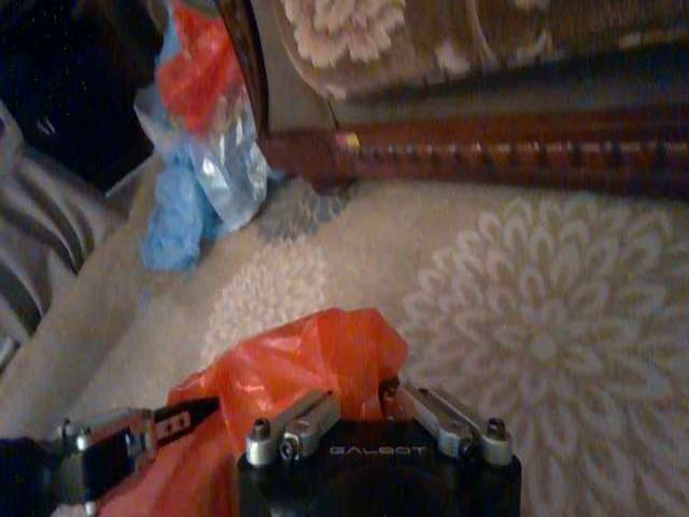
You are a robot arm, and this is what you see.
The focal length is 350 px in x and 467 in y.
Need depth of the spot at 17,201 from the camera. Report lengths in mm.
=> I'd say 1277 mm.
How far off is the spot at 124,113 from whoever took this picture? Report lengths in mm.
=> Approximately 1750 mm.
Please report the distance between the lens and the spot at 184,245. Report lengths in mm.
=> About 981 mm from the camera.
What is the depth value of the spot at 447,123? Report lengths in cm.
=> About 55.1 cm.
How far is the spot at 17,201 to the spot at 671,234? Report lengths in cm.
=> approx 184.2 cm
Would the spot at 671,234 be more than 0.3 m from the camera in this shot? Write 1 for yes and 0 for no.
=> 1
